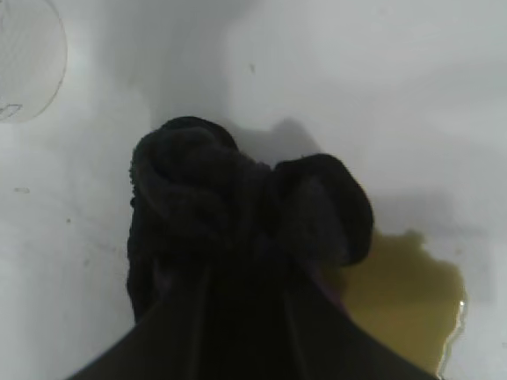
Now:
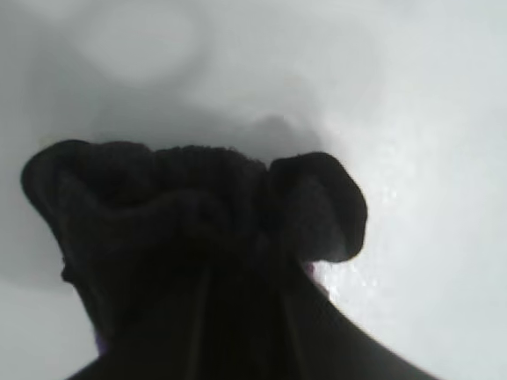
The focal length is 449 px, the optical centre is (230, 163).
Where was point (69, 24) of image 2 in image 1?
[440, 108]
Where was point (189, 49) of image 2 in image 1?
out of view
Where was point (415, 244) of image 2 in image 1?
out of view
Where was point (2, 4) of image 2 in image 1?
[383, 90]
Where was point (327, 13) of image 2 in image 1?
out of view
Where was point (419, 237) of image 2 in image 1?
out of view
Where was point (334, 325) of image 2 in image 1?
on the gripper
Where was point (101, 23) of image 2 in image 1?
[471, 108]
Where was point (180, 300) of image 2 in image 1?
on the gripper
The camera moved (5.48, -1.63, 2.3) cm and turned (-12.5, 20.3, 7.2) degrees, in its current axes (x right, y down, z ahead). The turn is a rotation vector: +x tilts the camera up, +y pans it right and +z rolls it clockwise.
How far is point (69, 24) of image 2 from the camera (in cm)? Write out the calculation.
Match in image 1: (440, 108)
Lens distortion: small
Corrected for the turn = (440, 108) rotated by (12.5, -20.3, -7.2) degrees = (259, -2)
Disparity in x = 259 - 69 = 190 px
Pixels from centre = 259 - 230 = 29 px
Depth = (focal length × move right - pixels from centre × move ahead) / disparity = (449 × 5.48 - 29 × 2.3) / 190 = (2460.52 - 66.7) / 190 = 2393.82 / 190 = 12.6 cm
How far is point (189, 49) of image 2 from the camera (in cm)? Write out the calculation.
Match in image 1: out of view, so can't triangulate
Depth ≈ 13.3 cm
